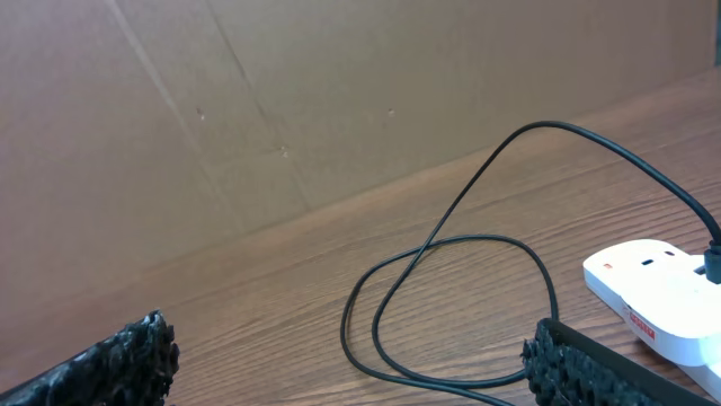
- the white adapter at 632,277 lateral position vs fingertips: right: 19.9 centimeters
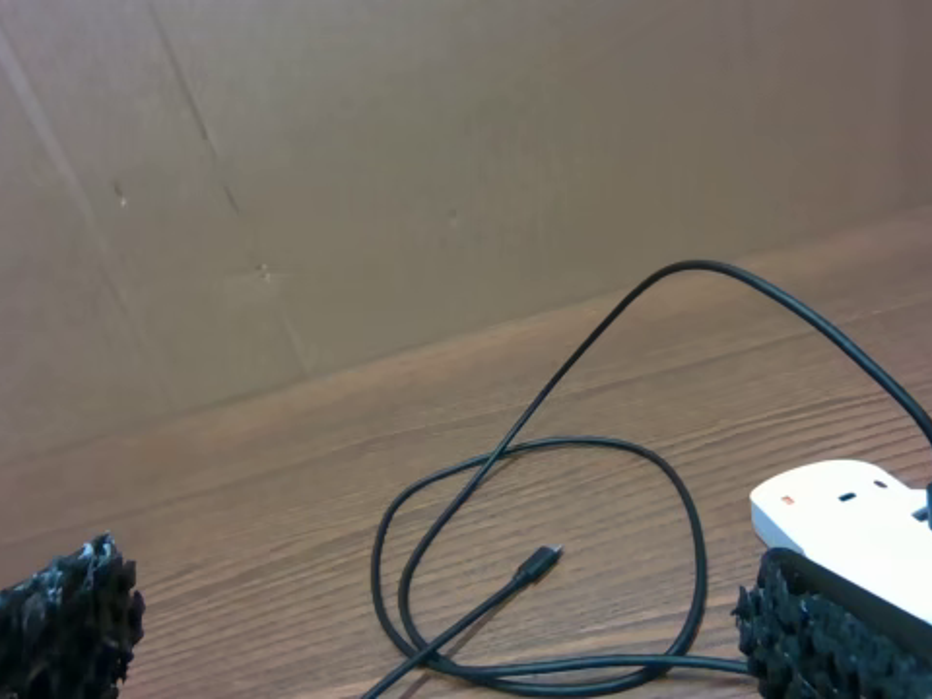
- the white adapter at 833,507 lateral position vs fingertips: right: 17.4 centimeters
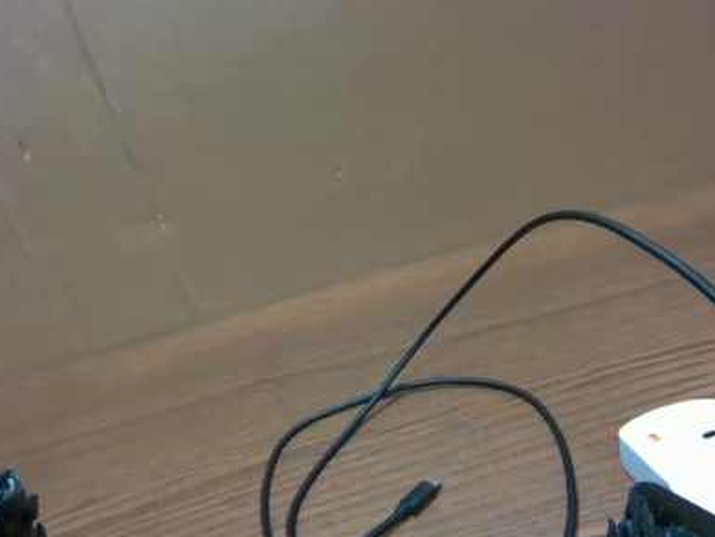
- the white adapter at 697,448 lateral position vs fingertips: right: 17.4 centimeters
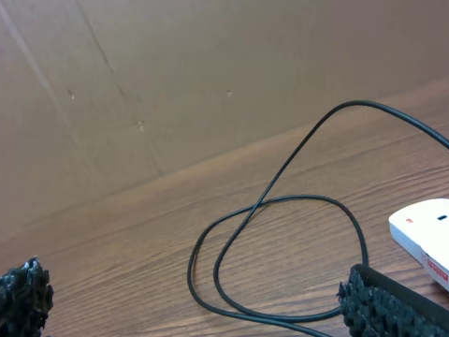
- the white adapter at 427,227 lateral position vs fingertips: right: 20.0 centimeters
